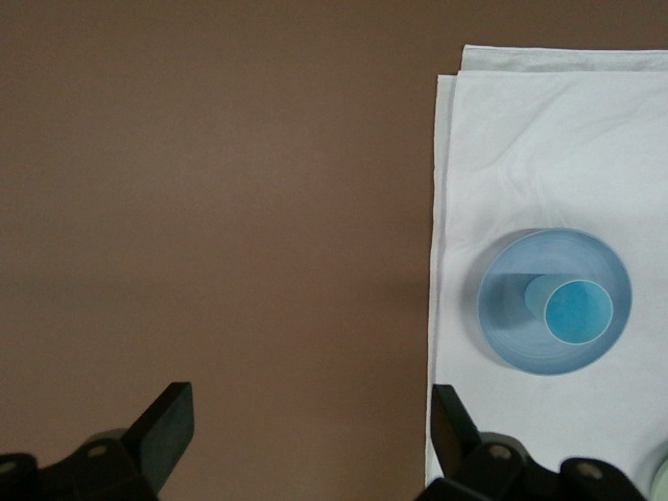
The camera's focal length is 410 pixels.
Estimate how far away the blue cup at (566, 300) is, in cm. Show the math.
True span ≈ 9.4 cm
Edge pixels: (541, 275), (600, 334)
Apparent span = √((600 − 541)² + (334 − 275)²) = 83 px
Distance = focal length × true span / apparent span = 410 × 9.4 / 83 = 46.4 cm
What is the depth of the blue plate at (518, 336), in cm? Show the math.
True span ≈ 19.5 cm
Edge pixels: (477, 301), (630, 301)
Apparent span = 630 − 477 = 153 px
Distance = focal length × true span / apparent span = 410 × 19.5 / 153 = 52.3 cm
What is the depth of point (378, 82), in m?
0.508
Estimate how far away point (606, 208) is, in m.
0.517
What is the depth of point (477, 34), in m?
0.494
